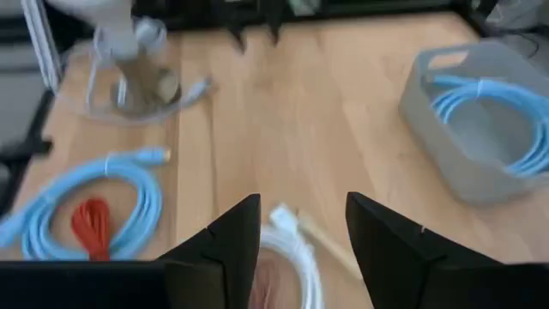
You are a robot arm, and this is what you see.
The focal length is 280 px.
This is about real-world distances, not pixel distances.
line length point 66,126 to point 274,101: 28.9 cm
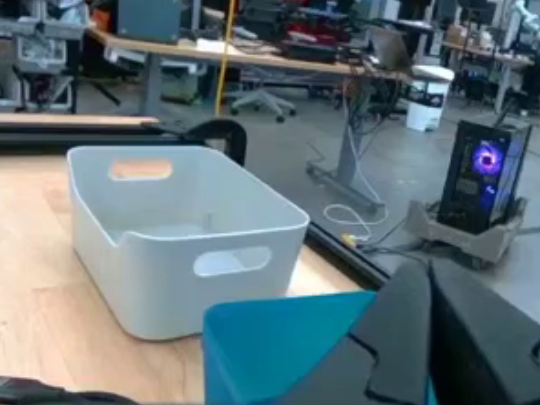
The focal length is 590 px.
line length point 4,166 to point 53,311: 30.8 cm
